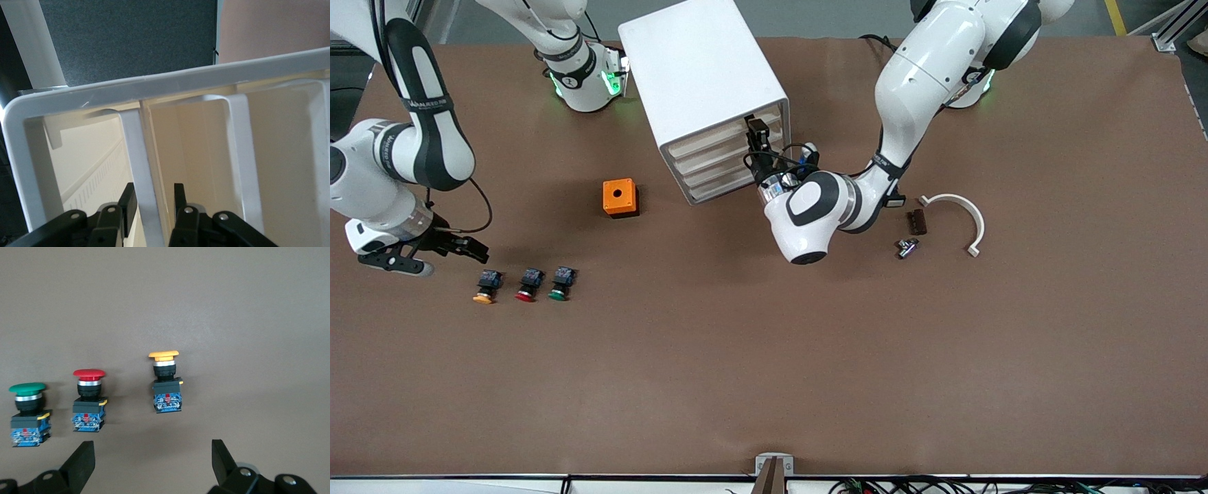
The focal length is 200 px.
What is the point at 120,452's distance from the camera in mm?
282

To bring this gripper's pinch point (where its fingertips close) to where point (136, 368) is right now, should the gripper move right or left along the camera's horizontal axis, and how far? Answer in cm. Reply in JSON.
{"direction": "left", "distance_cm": 3.0}

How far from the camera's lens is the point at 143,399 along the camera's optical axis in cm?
28.0

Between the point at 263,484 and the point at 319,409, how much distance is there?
258mm

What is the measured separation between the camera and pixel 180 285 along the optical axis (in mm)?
270

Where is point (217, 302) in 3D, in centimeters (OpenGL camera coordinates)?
(7.1, 9.5, -27.3)

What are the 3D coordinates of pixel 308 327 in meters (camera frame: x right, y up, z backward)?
(0.201, 0.062, -0.280)

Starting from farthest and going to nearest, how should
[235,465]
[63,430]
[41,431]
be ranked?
1. [63,430]
2. [41,431]
3. [235,465]

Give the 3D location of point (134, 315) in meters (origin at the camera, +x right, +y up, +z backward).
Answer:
(-0.042, 0.076, -0.271)

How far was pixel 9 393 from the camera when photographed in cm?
27.0

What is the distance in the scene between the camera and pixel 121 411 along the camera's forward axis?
0.916 feet

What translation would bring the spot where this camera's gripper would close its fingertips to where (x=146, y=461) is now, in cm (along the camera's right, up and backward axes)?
(-1.7, -7.0, -12.1)

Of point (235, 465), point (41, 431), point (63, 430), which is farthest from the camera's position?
point (63, 430)

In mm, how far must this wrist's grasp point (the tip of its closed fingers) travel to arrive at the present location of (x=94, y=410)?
118

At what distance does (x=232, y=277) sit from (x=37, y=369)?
296 millimetres

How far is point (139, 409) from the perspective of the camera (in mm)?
280

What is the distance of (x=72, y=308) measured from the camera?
0.874 feet

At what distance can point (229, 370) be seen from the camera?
28.1cm

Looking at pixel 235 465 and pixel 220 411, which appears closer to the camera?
pixel 235 465

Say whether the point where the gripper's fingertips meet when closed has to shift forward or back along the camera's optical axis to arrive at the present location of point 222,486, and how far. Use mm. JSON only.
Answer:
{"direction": "back", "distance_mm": 75}

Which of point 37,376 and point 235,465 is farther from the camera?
point 37,376

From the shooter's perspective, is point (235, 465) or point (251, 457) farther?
point (251, 457)

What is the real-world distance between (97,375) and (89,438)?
97 millimetres

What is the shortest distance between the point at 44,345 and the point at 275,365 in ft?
1.062

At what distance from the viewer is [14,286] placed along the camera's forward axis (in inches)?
10.28

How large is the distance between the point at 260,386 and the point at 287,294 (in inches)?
5.28

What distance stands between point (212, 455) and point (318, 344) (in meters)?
0.250
